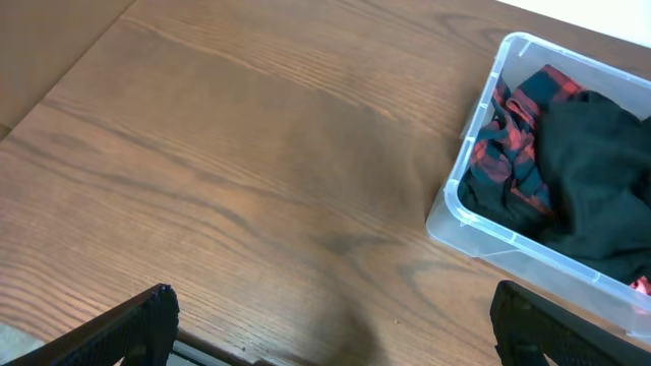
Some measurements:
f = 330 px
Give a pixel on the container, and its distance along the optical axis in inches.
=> column 454, row 199, 12.6in
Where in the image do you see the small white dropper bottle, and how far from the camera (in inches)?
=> Can't see any small white dropper bottle
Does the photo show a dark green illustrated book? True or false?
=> False
